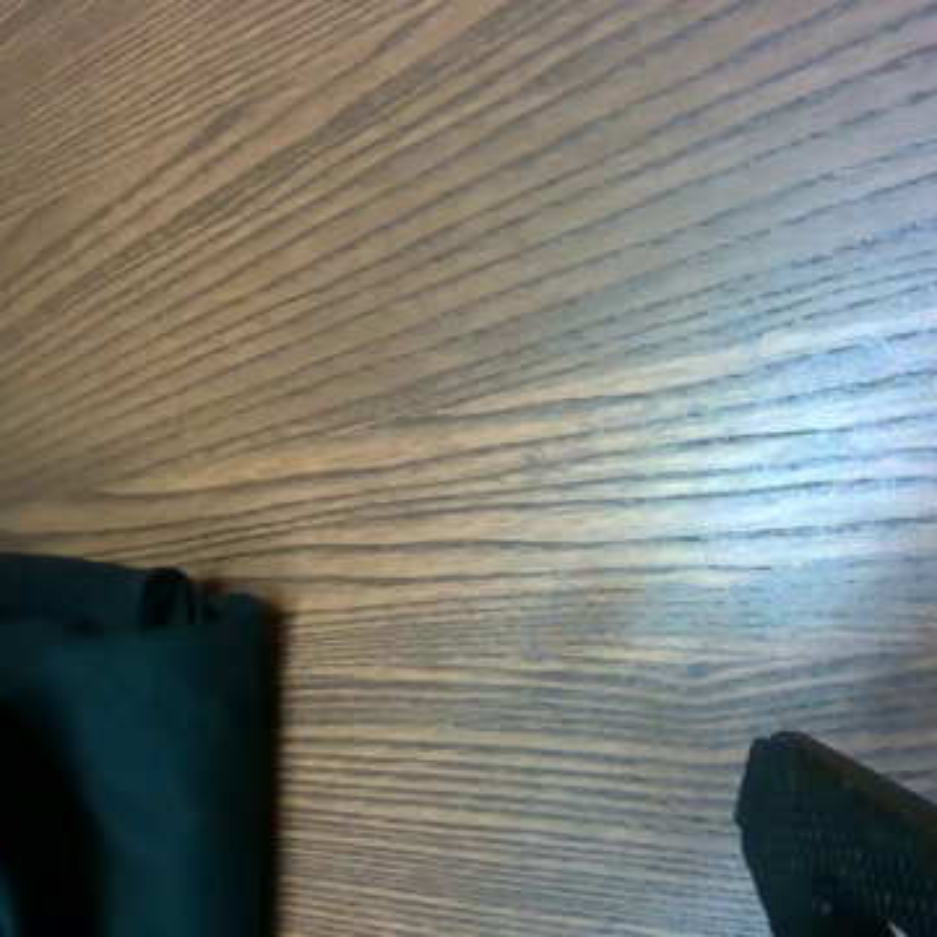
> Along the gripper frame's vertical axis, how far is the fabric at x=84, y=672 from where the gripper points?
8.3 cm down
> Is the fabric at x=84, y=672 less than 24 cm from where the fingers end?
yes
